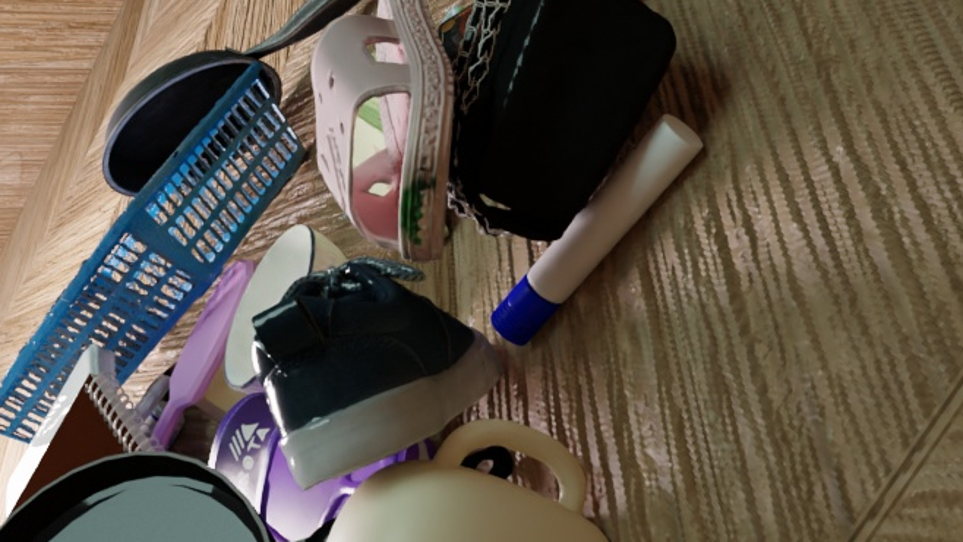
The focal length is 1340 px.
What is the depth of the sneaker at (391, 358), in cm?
62.5
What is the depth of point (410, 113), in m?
0.951
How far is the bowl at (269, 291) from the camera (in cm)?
89.1
